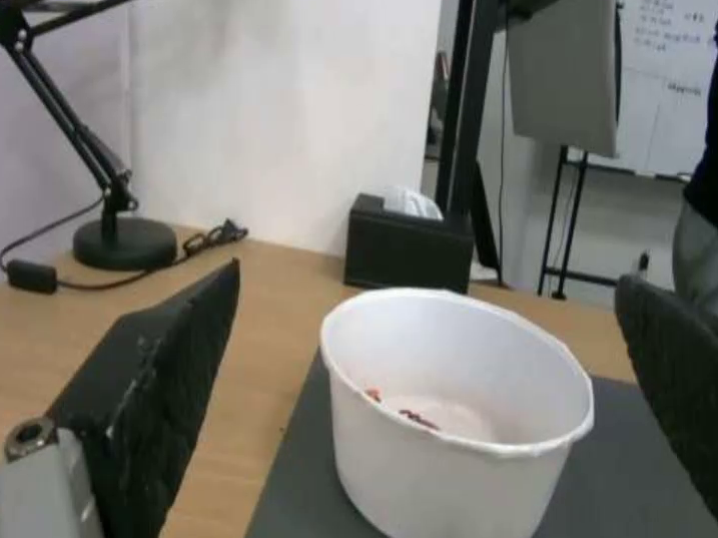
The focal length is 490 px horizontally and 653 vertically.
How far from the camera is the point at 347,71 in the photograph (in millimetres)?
817

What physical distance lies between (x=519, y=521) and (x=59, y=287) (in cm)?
59.1

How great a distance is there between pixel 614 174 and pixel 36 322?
110.77 inches

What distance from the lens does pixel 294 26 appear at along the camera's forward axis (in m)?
0.81

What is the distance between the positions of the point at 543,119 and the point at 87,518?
6.550 feet

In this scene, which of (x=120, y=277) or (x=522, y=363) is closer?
(x=522, y=363)

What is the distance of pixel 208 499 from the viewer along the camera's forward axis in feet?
1.25

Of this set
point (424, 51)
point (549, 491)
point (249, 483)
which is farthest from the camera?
point (424, 51)

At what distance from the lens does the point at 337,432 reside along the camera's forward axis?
14.82 inches

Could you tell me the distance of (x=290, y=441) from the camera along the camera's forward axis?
440mm

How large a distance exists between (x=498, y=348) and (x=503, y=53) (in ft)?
7.91

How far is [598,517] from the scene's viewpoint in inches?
15.54

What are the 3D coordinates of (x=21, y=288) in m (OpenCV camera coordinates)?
(-0.414, 0.018, 0.619)

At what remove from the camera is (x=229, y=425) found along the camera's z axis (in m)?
0.45

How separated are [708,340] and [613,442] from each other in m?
0.45

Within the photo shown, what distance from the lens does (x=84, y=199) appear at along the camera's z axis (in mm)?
882

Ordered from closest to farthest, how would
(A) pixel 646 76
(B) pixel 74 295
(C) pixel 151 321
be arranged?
(C) pixel 151 321, (B) pixel 74 295, (A) pixel 646 76

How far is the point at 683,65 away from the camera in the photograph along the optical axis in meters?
2.47

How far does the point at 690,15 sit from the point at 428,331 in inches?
107.49

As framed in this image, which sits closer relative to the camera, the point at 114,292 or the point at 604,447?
the point at 604,447

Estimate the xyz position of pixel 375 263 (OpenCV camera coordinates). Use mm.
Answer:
(26, -6, 747)

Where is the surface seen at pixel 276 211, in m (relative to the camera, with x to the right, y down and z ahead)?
(-0.143, -0.076, 0.876)
